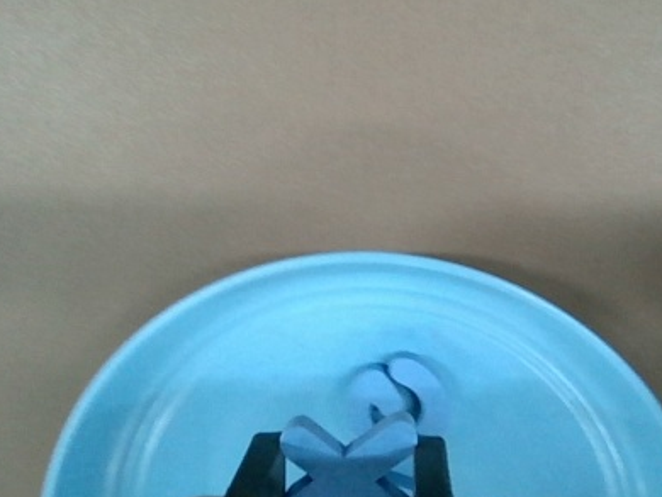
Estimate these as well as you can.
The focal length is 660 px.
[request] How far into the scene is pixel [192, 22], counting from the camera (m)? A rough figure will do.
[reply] approx. 0.20 meters
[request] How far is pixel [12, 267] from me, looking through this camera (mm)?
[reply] approx. 219 millimeters
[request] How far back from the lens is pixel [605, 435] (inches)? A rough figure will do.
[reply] approx. 7 inches
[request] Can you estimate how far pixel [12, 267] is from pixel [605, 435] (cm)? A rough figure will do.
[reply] approx. 19 centimeters
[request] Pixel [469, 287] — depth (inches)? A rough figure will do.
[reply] approx. 7 inches
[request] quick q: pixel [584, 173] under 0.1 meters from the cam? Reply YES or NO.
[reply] NO
